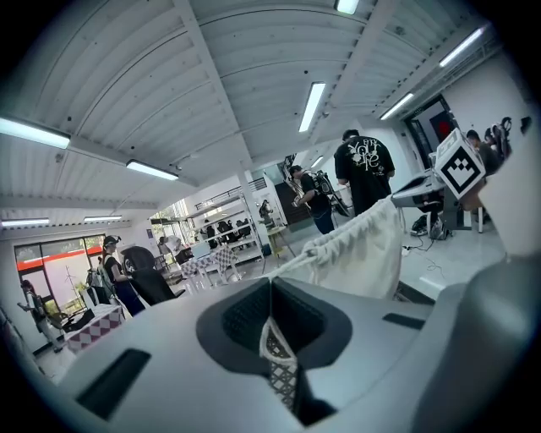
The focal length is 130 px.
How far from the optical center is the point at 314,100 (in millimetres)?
1503

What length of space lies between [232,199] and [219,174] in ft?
3.378

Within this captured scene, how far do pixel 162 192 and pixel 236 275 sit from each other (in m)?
3.296

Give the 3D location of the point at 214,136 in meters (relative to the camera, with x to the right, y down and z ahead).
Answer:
(-1.077, -1.547, 2.150)

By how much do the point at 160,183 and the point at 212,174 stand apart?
1538 millimetres

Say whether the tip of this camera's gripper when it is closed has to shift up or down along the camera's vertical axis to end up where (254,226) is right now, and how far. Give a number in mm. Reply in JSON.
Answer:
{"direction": "down", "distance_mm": 263}

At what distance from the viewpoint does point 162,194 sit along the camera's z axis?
331.3cm

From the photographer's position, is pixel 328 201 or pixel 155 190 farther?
pixel 155 190

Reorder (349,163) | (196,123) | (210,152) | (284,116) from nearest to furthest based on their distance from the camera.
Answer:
(349,163), (196,123), (284,116), (210,152)

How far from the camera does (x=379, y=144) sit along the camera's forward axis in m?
0.772

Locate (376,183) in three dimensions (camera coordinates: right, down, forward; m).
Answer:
(0.834, -0.252, 0.805)

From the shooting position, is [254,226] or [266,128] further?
[254,226]

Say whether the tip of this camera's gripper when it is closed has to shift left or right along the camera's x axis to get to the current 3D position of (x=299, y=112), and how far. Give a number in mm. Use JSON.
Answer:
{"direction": "right", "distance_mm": 637}

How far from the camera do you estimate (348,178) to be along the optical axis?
0.941 m

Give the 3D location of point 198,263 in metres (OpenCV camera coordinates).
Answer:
(-1.244, 0.842, 1.986)

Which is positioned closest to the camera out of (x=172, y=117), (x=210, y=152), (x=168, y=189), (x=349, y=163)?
(x=349, y=163)

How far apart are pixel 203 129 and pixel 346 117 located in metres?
3.649

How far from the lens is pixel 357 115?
2.660m

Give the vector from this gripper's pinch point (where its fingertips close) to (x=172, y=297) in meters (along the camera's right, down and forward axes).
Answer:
(-0.554, 0.407, 0.428)

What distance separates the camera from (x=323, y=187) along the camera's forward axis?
73.55 inches

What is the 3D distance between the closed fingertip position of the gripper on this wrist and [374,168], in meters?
1.133

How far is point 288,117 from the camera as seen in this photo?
7.734 feet

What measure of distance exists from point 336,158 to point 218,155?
2.805 m

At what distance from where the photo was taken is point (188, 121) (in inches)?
60.33

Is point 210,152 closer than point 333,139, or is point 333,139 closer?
point 210,152

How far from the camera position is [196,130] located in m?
1.798

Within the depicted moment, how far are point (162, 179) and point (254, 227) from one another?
2.808 m
